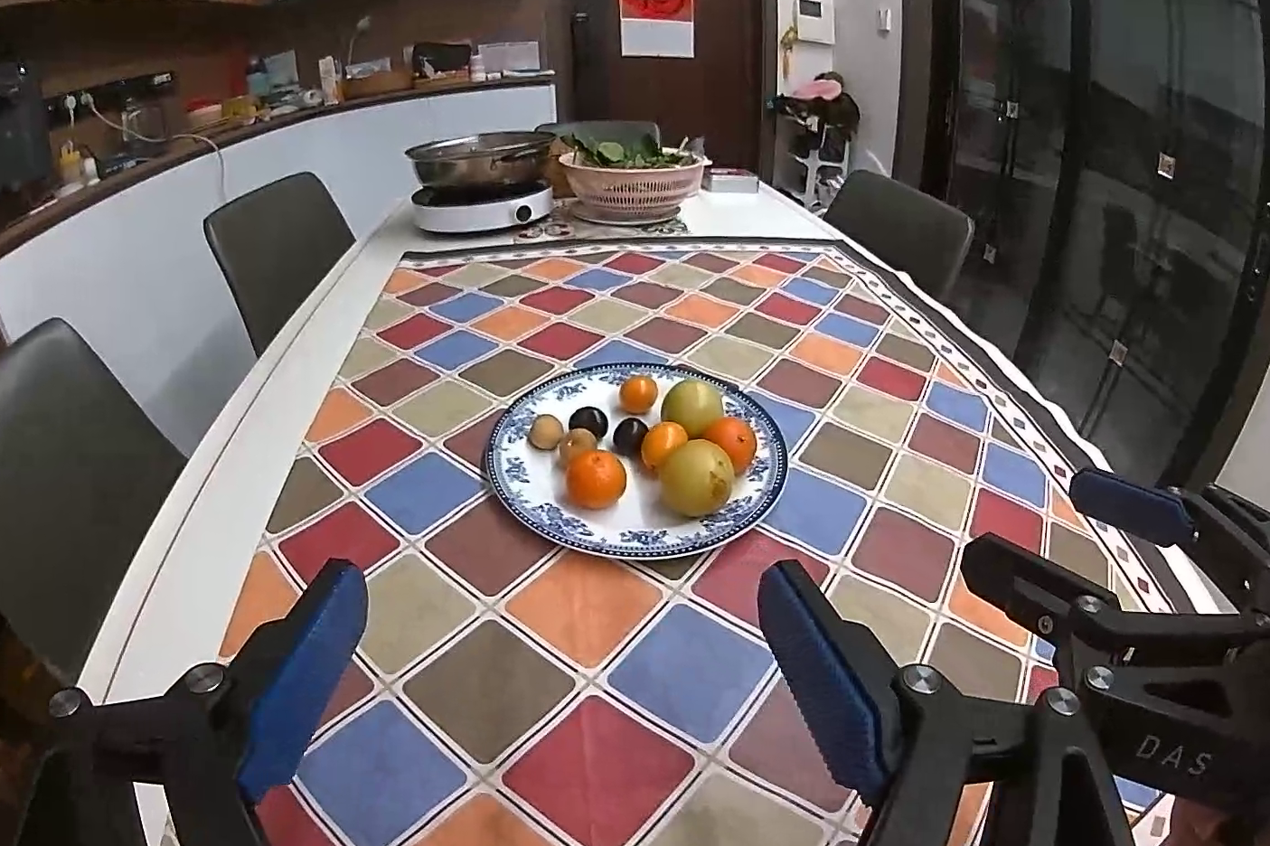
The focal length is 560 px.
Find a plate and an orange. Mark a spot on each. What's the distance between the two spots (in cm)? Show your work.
Plate: pixel (636, 530), depth ≈ 34.1 cm
Orange: pixel (596, 477), depth ≈ 34.9 cm
Gap in the image plane ≈ 4.1 cm
Depth gap = 34.9 - 34.1 = 0.8 cm
Distance = √(gap in the image plane² + depth gap²) = √(4.1² + 0.8²) = 4.2 cm
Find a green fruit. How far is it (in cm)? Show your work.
Position in the image: (696, 477)
Opposite edges: (696, 439), (696, 516)
Span in the image = 516 - 439 = 77 px
True span ≈ 4.8 cm
Distance = focal length · true span / span in the image = 560 · 4.8 / 77 = 34.9 cm
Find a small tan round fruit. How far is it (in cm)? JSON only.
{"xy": [546, 432], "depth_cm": 40.4}
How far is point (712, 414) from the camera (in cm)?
39.4
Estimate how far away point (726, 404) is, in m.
0.438
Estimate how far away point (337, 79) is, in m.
1.707
